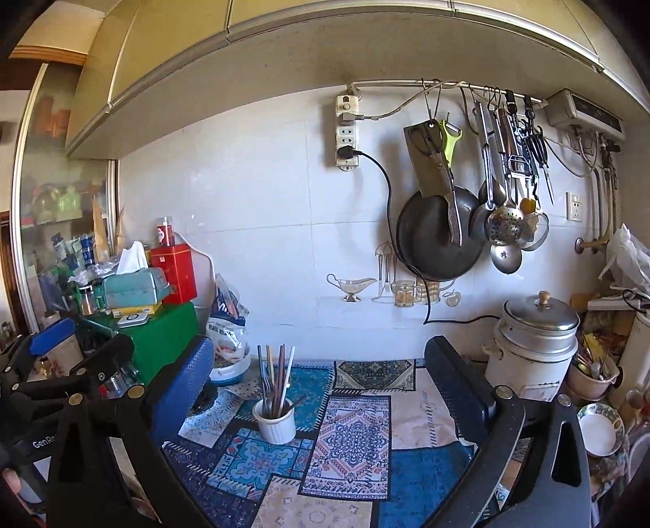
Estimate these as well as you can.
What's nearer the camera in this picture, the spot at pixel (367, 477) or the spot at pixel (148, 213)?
The spot at pixel (367, 477)

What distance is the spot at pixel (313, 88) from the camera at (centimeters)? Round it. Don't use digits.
Fifty-six centimetres

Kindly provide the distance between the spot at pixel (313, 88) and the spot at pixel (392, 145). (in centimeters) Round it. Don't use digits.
Twenty-seven centimetres

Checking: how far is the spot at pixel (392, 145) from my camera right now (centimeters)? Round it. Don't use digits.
Fifty-six centimetres

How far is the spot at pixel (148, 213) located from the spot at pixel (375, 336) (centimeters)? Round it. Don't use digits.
Ninety-two centimetres

